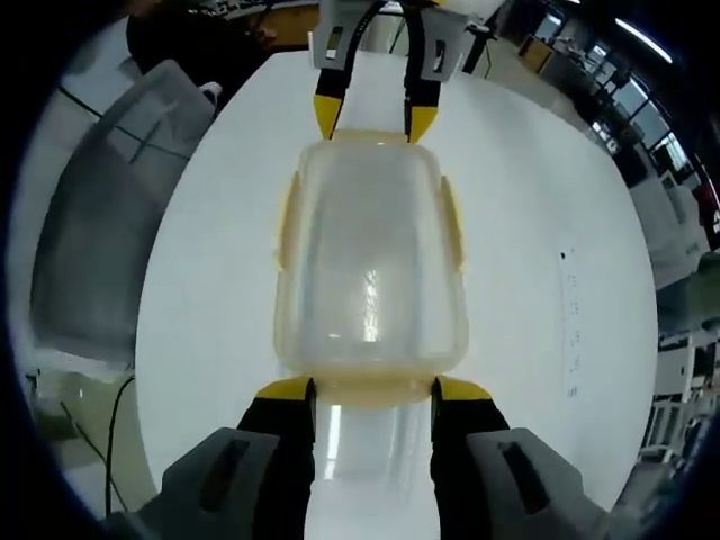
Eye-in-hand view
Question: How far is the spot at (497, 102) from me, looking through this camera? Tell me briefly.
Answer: Along the camera's viewing axis, the spot at (497, 102) is 37.6 cm out.

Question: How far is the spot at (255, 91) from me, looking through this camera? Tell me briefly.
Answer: Along the camera's viewing axis, the spot at (255, 91) is 30.8 cm out.

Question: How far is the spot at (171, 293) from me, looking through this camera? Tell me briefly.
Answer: Along the camera's viewing axis, the spot at (171, 293) is 20.5 cm out.

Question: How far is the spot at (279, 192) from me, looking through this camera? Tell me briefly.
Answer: Along the camera's viewing axis, the spot at (279, 192) is 25.1 cm out.

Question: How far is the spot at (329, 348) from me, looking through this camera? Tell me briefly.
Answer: Along the camera's viewing axis, the spot at (329, 348) is 17.2 cm out.

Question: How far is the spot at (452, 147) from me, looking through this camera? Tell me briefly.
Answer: Along the camera's viewing axis, the spot at (452, 147) is 30.1 cm out.

